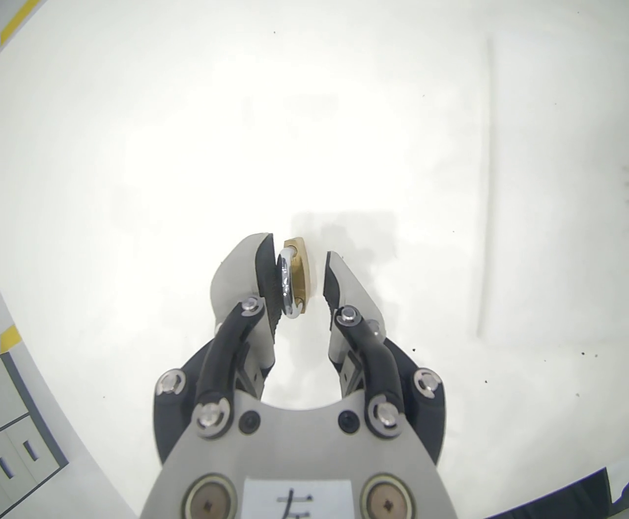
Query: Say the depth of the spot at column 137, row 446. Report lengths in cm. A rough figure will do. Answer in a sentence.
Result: The distance from the camera to the spot at column 137, row 446 is 23 cm.
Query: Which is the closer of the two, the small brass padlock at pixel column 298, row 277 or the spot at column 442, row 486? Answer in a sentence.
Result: Looking at the small brass padlock at pixel column 298, row 277 and the spot at column 442, row 486, what sits nearer the lens is the spot at column 442, row 486.
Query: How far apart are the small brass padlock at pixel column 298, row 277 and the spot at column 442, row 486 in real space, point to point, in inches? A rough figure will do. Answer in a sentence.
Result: A string stretched from the small brass padlock at pixel column 298, row 277 to the spot at column 442, row 486 would measure 4 in.
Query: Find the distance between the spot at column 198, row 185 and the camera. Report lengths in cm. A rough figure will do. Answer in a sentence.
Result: In this image, the depth of the spot at column 198, row 185 is roughly 18 cm.
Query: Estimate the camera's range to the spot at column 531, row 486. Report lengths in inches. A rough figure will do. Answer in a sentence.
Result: Relative to the camera, the spot at column 531, row 486 sits at a depth of 7 in.
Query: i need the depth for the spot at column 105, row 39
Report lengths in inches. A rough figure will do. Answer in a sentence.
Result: Relative to the camera, the spot at column 105, row 39 sits at a depth of 7 in.
